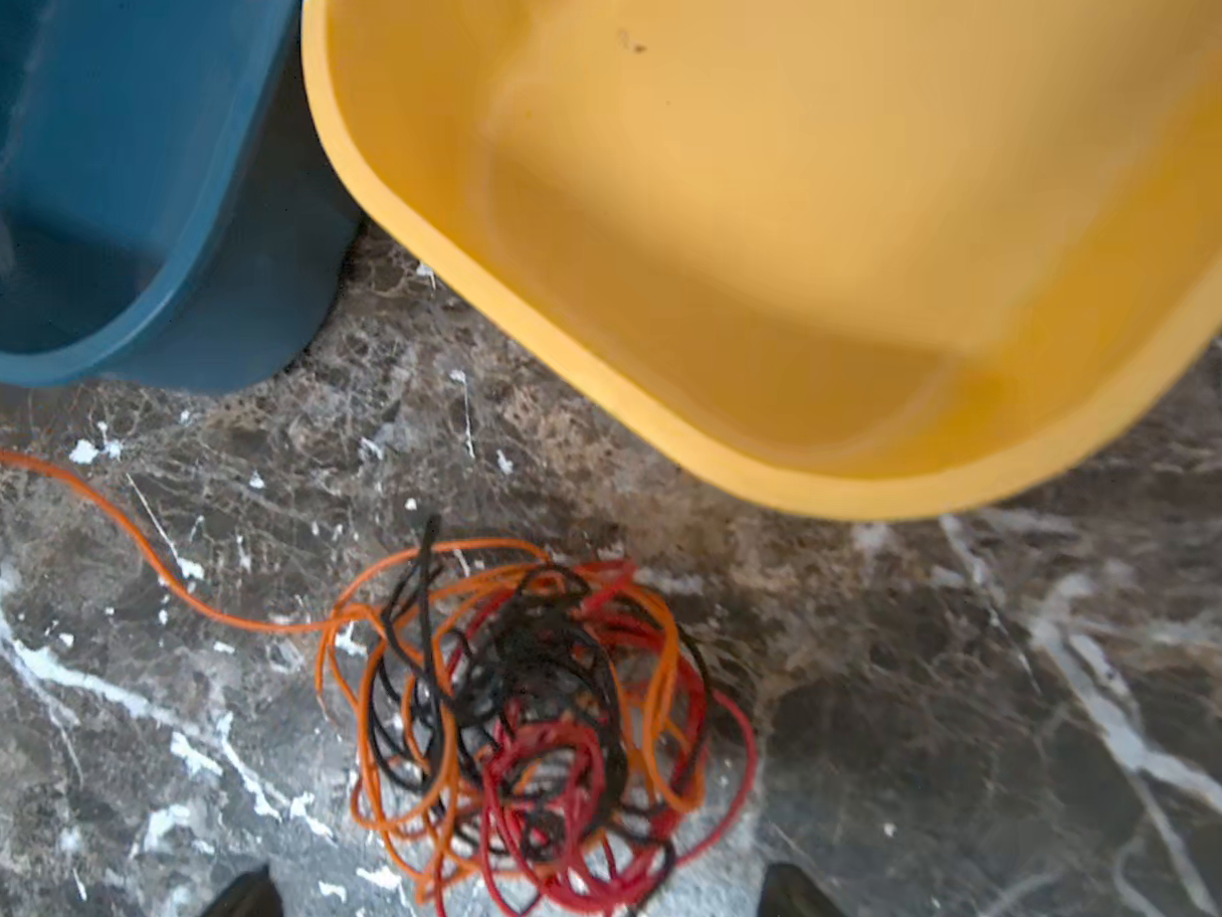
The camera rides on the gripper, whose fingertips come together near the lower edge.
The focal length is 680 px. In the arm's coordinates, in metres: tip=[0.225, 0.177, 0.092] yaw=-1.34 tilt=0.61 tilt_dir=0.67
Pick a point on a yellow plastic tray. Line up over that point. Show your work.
Yellow plastic tray: at (871, 191)
Going straight down, the gripper lands at: (587, 782)
Gap right in the picture ≈ 0.067 m
Gap up in the picture ≈ 0.127 m
Picture right, in the arm's axes = (cos(yaw), sin(yaw)) = (cos(-1.34), sin(-1.34)) = (0.229, -0.973)
Picture up, in the arm's axes = (-sin(yaw), cos(yaw)) = (0.973, 0.229)
Move = gap right · picture right + gap up · picture up = 0.067 · (0.229, -0.973) + 0.127 · (0.973, 0.229) = (0.139, -0.036) m
New position = tip + move = (0.225, 0.177) + (0.139, -0.036) = (0.364, 0.141) m
Length of the move = √(0.139² + (-0.036)²) = 0.144 m
Lined up before moving (within 0.02 m)? 0.144 ≥ 0.02, so no
